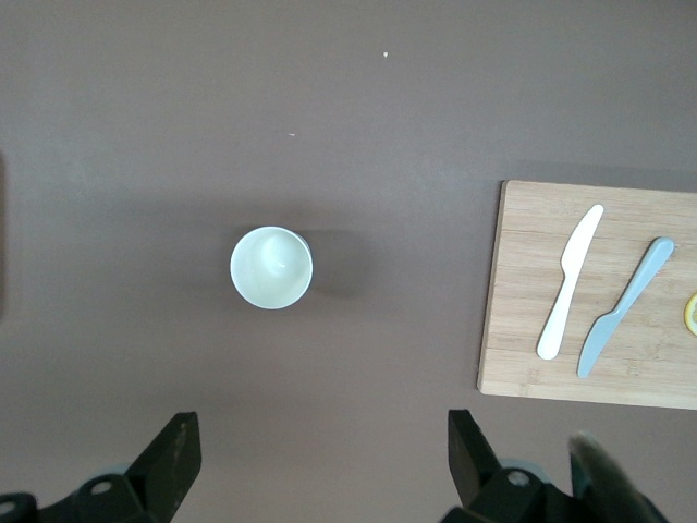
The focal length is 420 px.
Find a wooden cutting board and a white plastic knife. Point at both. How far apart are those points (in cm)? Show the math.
Wooden cutting board: at (647, 362), depth ≈ 46.1 cm
White plastic knife: at (579, 242), depth ≈ 44.0 cm
Offset in the image plane ≈ 15.7 cm
Depth offset = 46.1 - 44.0 = 2.1 cm
Total distance = √(offset in the image plane² + depth offset²) = √(15.7² + 2.1²) = 15.8 cm
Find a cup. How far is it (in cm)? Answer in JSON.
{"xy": [272, 256], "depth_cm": 46.3}
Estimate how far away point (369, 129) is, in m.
0.442
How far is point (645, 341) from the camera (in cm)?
45.7
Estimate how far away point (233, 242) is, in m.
0.463
